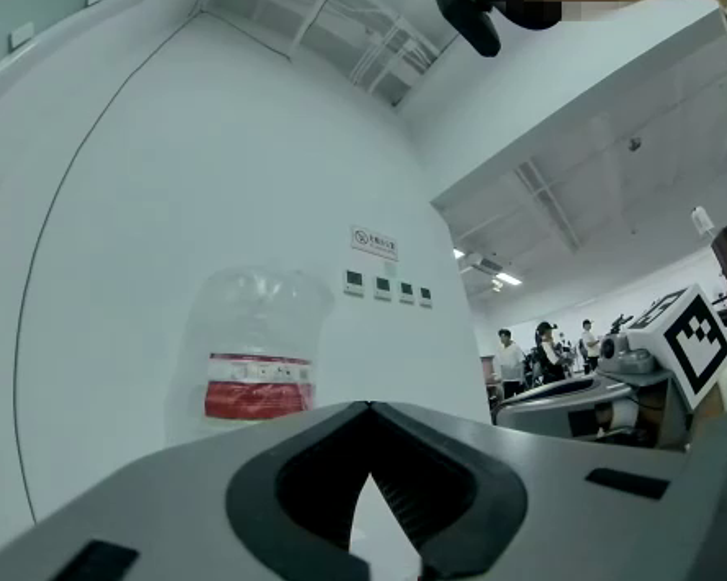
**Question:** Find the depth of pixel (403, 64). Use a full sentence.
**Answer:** The z-distance from the camera to pixel (403, 64) is 5.2 ft.

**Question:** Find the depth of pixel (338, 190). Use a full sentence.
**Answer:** The z-distance from the camera to pixel (338, 190) is 3.4 ft.

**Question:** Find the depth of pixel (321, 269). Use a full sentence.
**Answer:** The z-distance from the camera to pixel (321, 269) is 2.8 ft.

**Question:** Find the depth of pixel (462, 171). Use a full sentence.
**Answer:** The z-distance from the camera to pixel (462, 171) is 4.5 ft.

